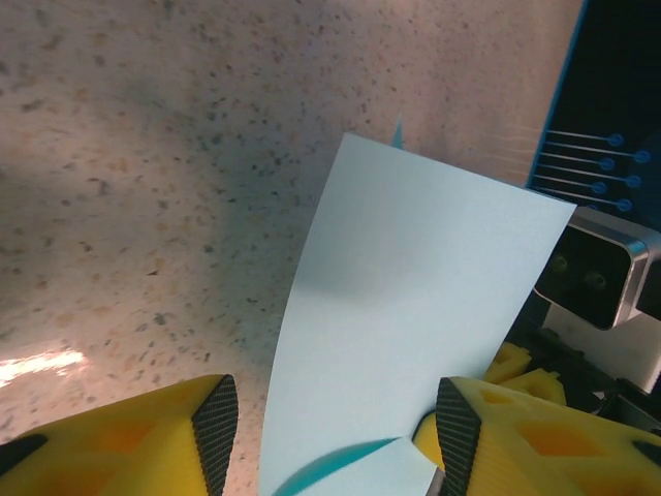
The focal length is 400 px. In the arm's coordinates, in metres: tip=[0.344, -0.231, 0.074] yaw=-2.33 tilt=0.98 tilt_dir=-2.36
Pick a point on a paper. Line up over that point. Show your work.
Paper: pixel (426, 255)
Spot straight below the gripper: (167, 303)
Gap right in the image ~ 0.042 m
Gap up in the image ~ 0.019 m
Image right, in the arm's axes = (cos(yaw), sin(yaw)) = (cos(-2.33), sin(-2.33)) = (-0.688, -0.725)
Image up, in the arm's axes = (-sin(yaw), cos(yaw)) = (0.725, -0.688)
Move = gap right * image right + gap up * image up = 0.042 * (-0.688, -0.725) + 0.019 * (0.725, -0.688) = (-0.015, -0.044) m
Goal = tip + move = (0.344, -0.231) + (-0.015, -0.044) = (0.329, -0.275) m
Distance to move = sqrt((-0.015)**2 + (-0.044)**2) = 0.046 m
Lined up to begin with (within 0.02 m)? 0.046 >= 0.02, so no
